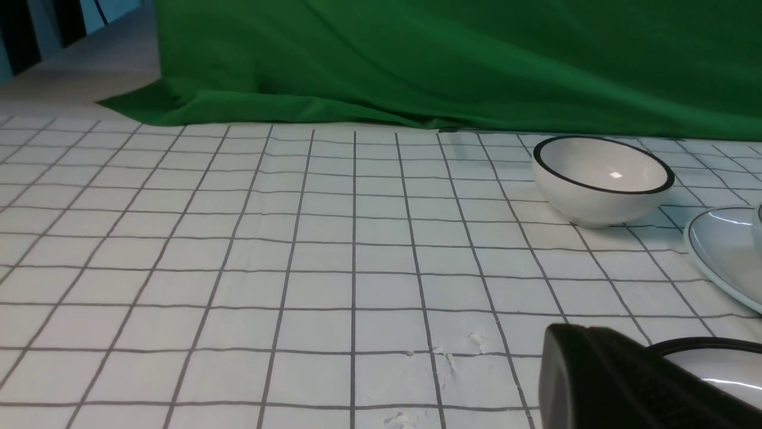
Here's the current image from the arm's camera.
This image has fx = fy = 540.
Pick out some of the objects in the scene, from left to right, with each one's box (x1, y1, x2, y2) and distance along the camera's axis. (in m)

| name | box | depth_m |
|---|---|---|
| green cloth | [101, 0, 762, 141] | 0.625 |
| white bowl | [532, 136, 674, 228] | 0.493 |
| white plate | [651, 338, 762, 409] | 0.314 |
| white plate | [684, 206, 762, 313] | 0.442 |

